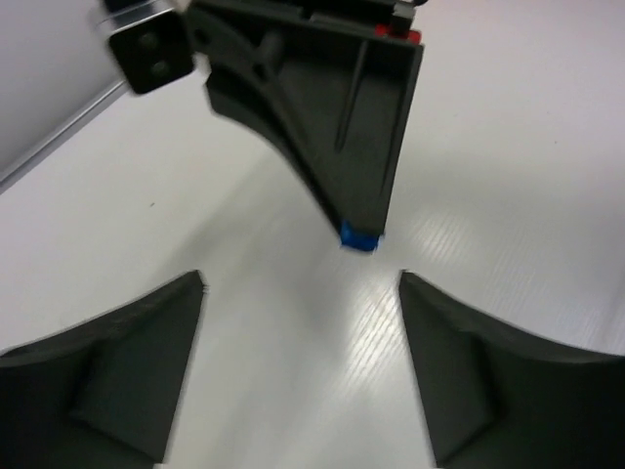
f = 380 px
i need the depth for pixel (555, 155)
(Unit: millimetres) 400 millimetres
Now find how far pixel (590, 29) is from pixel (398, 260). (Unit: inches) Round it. 16 inches
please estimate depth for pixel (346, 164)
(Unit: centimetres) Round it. 15 centimetres
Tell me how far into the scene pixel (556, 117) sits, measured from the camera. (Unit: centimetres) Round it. 42 centimetres
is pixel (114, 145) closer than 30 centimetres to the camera No
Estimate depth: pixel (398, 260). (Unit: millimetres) 357 millimetres
